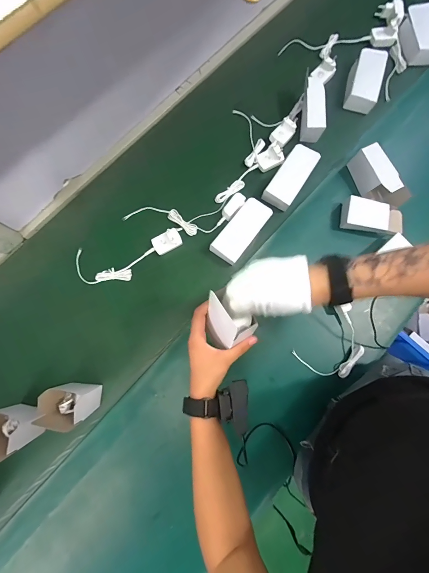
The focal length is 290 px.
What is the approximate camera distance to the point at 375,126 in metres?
0.736

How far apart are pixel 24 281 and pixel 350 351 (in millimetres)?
732

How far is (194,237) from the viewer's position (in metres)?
0.644

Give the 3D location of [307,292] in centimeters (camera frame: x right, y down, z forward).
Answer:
(10.3, 0.5, 31.6)

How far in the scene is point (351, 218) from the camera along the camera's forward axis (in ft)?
2.016

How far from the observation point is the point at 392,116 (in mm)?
761

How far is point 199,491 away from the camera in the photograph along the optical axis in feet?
1.250

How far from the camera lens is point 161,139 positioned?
75.1cm

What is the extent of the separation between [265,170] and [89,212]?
45.7cm

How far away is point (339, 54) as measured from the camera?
70.8 cm

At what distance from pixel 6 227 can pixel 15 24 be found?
493 mm

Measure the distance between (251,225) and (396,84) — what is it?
23.12 inches

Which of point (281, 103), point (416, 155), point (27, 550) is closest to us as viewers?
point (27, 550)

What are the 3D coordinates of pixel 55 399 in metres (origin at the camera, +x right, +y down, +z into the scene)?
(-0.293, 0.206, 0.543)

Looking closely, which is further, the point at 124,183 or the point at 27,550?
the point at 124,183

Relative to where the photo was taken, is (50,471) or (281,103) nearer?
(50,471)

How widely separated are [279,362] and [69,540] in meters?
0.527

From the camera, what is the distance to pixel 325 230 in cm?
65.3

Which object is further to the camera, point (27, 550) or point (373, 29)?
point (373, 29)

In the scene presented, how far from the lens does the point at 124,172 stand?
76.2 cm

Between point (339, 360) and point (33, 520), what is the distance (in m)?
0.688

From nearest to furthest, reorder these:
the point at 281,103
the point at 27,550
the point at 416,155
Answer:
the point at 27,550
the point at 281,103
the point at 416,155

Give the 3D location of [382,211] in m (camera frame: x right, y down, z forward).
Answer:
(0.369, -0.166, 0.617)
